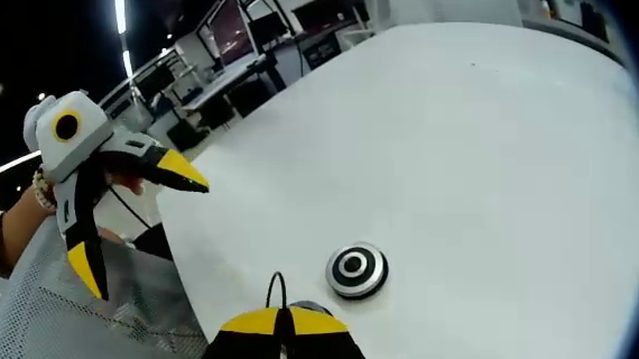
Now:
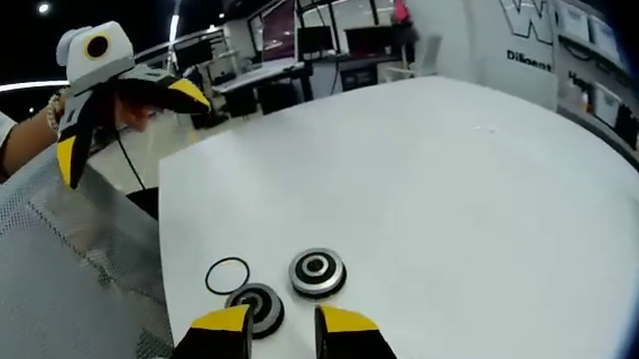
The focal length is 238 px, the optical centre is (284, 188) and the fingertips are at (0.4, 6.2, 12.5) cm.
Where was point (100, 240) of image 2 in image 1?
[122, 295]
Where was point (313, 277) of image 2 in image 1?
[353, 278]
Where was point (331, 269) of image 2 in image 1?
[371, 265]
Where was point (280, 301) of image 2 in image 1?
[325, 309]
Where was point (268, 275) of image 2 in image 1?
[306, 284]
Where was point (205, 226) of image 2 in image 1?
[223, 248]
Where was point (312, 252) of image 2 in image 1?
[346, 250]
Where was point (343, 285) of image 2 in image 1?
[386, 279]
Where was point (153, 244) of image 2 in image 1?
[176, 286]
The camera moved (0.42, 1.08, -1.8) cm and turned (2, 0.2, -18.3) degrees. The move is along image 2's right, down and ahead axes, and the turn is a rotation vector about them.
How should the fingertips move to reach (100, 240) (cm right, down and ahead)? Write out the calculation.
Same point in image 1: (122, 295)
Lens distortion: too large to triangulate
Depth by eye ~ 19.9 cm
Right of the camera ~ -20.3 cm
Down from the camera ~ 5.8 cm
Offset = (right, down, depth) - fingertips = (-20.3, 5.8, 19.9) - (0.4, 6.2, 12.5) = (-20.7, -0.4, 7.4) cm
Is that point where the fingertips would close? no
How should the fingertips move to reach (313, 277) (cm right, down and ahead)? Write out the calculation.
Same point in image 1: (353, 278)
Lens distortion: too large to triangulate
Depth by eye ~ 16.3 cm
Right of the camera ~ 2.1 cm
Down from the camera ~ 6.5 cm
Offset = (right, down, depth) - fingertips = (2.1, 6.5, 16.3) - (0.4, 6.2, 12.5) = (1.7, 0.3, 3.8) cm
Is that point where the fingertips would close? no
